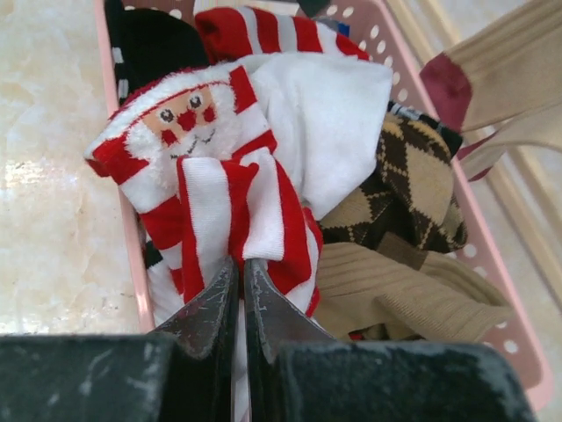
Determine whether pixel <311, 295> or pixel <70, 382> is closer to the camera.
pixel <70, 382>
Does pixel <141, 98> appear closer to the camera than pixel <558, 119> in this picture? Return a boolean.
True
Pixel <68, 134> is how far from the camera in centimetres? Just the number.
24.7
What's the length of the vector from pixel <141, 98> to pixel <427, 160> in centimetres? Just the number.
16.2
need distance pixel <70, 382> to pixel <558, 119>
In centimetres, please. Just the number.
25.9
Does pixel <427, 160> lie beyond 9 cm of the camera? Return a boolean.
True
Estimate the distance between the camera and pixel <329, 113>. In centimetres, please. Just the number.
20.4
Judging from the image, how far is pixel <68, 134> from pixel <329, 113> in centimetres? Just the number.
17.5
